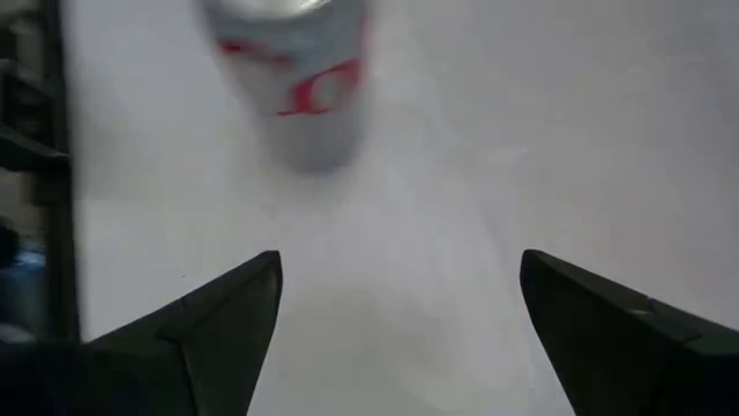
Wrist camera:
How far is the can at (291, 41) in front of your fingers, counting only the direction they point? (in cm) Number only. 4.5
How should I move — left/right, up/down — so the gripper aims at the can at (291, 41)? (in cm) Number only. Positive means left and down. (+3.8, -6.5)
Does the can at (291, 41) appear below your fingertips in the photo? no
